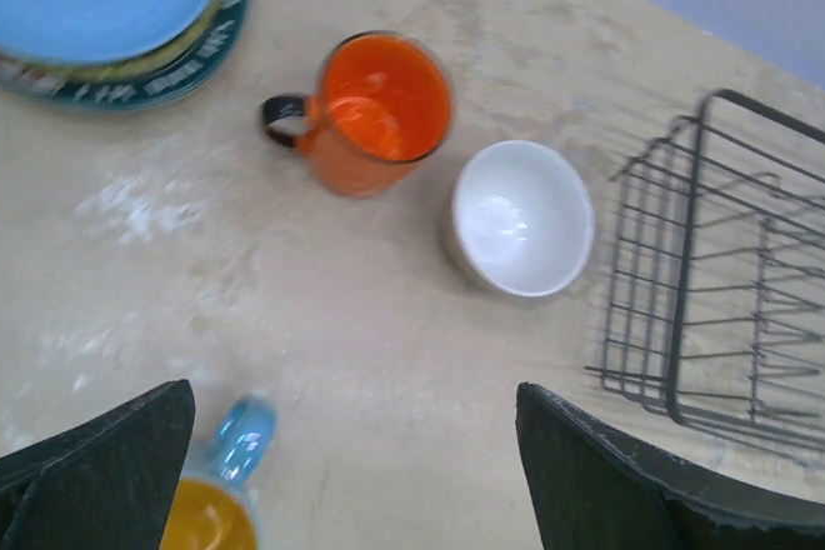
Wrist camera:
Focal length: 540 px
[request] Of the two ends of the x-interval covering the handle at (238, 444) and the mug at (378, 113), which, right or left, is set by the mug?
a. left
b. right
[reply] b
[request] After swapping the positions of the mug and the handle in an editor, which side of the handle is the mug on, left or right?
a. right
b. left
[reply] b
